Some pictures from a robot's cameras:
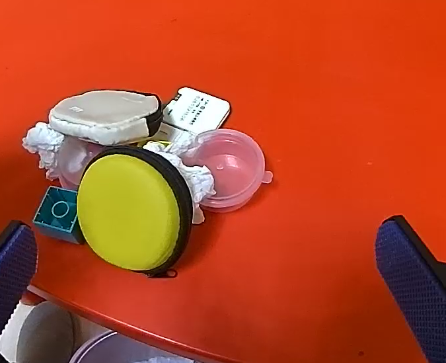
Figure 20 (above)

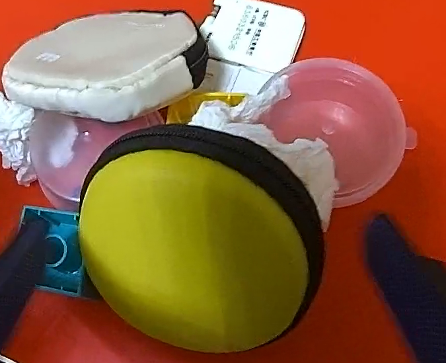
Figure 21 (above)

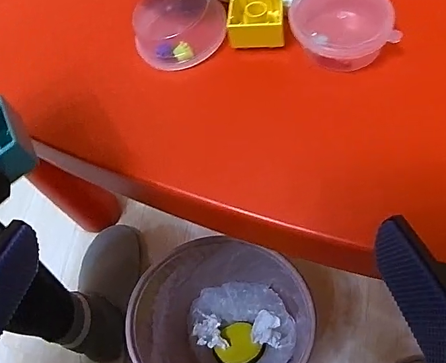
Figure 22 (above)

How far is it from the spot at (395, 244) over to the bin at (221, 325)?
0.523m
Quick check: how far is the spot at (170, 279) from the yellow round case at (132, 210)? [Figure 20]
Straight line: 0.057m.
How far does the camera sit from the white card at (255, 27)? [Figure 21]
Somewhere near 0.182m.
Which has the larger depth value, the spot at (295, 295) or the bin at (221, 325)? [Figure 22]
Farther: the bin at (221, 325)
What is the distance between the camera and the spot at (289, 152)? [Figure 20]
About 0.302m from the camera.
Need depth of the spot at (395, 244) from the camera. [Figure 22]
I'd estimate 0.102m.
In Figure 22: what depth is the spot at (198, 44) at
It's roughly 0.233m from the lens.
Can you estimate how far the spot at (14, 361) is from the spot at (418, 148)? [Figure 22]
Just about 0.760m.
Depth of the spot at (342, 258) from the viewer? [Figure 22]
0.194m or so.
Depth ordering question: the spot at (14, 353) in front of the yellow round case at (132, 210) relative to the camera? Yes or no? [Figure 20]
no
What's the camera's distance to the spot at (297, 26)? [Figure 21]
Estimated at 0.181m.
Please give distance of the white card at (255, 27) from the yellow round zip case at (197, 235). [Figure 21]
Approximately 0.117m.
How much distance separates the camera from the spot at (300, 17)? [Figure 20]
Depth: 0.386m.
